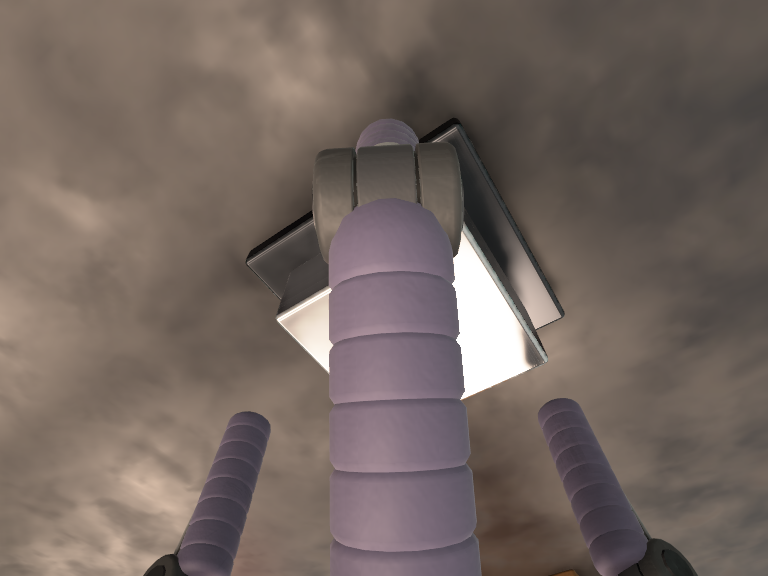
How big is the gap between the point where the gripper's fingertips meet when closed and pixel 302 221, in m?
0.058

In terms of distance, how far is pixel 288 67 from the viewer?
13.7 cm

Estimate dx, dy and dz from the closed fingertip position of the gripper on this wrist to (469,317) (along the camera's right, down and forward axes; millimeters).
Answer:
(22, -8, 8)

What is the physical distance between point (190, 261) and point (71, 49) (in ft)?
0.247

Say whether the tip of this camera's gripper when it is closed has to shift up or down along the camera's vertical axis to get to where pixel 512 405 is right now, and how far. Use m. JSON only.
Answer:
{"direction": "down", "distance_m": 0.040}

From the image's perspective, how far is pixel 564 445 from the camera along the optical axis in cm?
12.8

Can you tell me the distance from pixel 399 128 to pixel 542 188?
89 millimetres

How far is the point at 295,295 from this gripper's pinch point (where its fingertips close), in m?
0.038

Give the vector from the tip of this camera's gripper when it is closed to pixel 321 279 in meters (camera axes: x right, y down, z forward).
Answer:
(-0.024, -0.020, 0.009)

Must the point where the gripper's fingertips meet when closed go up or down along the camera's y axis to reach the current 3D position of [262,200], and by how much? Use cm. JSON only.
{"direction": "up", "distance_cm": 4.9}

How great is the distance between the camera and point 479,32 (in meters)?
0.132

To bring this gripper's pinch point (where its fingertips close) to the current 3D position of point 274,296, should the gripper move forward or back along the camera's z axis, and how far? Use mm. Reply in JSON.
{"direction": "forward", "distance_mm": 52}

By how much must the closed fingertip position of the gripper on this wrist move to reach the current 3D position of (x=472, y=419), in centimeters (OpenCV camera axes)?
(4.0, 4.8, 9.3)

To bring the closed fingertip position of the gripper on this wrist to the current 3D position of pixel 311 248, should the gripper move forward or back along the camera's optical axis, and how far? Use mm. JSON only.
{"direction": "forward", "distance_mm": 29}

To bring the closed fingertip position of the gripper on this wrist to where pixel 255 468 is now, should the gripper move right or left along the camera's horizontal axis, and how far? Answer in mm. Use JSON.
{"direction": "left", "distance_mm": 42}

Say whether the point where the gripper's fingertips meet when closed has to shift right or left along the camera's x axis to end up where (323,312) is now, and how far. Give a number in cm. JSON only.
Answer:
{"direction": "left", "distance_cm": 2.3}

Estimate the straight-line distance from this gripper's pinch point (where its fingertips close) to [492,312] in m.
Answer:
0.032

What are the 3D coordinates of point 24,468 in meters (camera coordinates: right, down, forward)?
(-0.197, 0.099, 0.245)

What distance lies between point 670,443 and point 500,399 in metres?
0.100

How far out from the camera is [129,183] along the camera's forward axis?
0.516 ft
